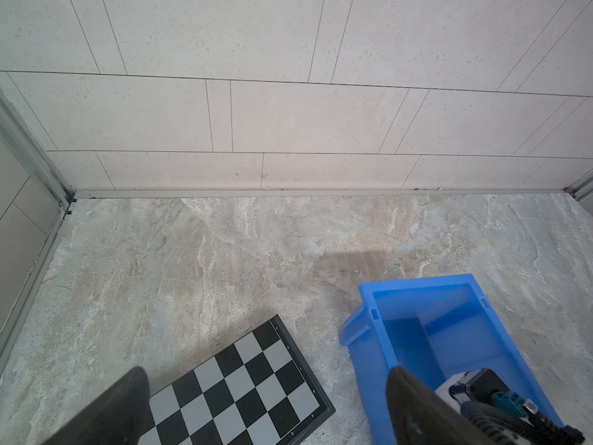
<question>From this vantage point, how far off is pixel (84, 37)?</question>
<answer>Its depth is about 297 millimeters.</answer>
<question>What is the direct line distance between pixel (68, 30) and pixel (513, 96)?</question>
<answer>About 679 millimeters apart.</answer>
<question>Work out how far the black-and-white chessboard near (242, 385) is from the camera's viewpoint.</question>
<answer>Roughly 277 millimeters from the viewpoint.</answer>
